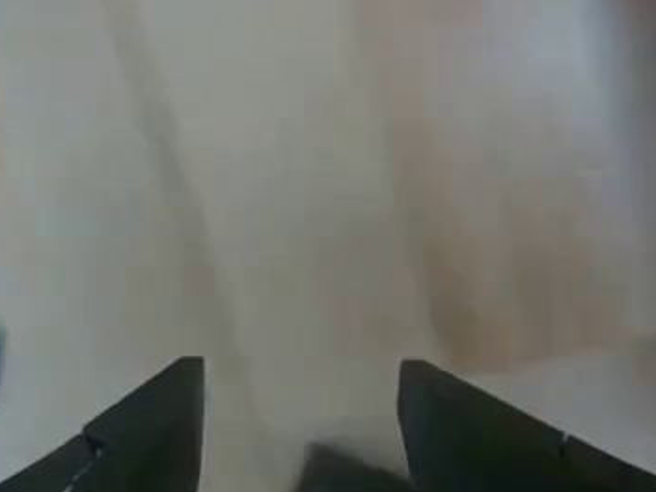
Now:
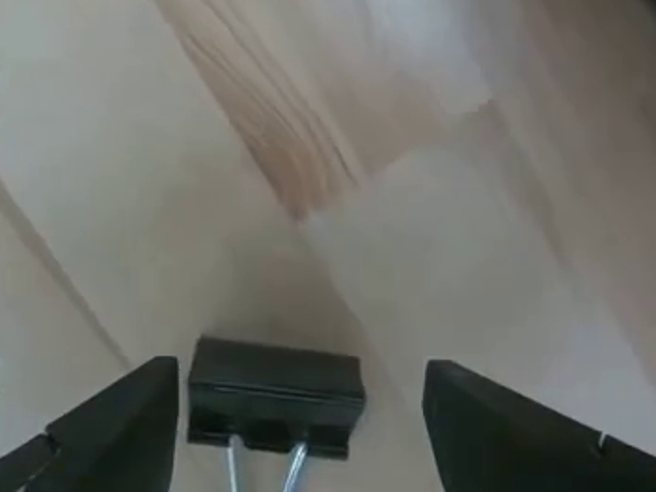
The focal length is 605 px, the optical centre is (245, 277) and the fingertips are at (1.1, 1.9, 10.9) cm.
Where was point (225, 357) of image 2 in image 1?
[326, 463]
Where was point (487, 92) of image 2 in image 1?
[655, 325]
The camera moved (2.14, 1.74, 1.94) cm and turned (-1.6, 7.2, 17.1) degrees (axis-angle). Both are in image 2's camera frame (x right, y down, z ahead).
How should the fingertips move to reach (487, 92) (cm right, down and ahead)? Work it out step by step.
Same point in image 1: (655, 325)
Lens distortion: small
With the camera's turn undone = (655, 325) rotated by (1.6, -7.2, -17.1) degrees = (547, 202)
Parallax in y = 202 - 92 = 110 px
Pixels from centre = 202 - 277 = -75 px
Depth = (focal length * move down - pixels from centre * move ahead) / parallax = (605 * 1.74 - (-75) * 1.94) / 110 = (1052.7 - (-145.5)) / 110 = 1198.2 / 110 = 10.9 cm
Right of the camera = (x - centre x) * depth / focal length = (487 - 245) * 10.9 / 605 = 4.4 cm
Down from the camera = (y - centre y) * depth / focal length = (92 - 277) * 10.9 / 605 = -3.3 cm
From the fingertips = (right, down, depth) - fingertips = (4.4, -3.3, 10.9) - (1.1, 1.9, 10.9) = (3.3, -5.2, 0.0) cm
Between the fingers? no
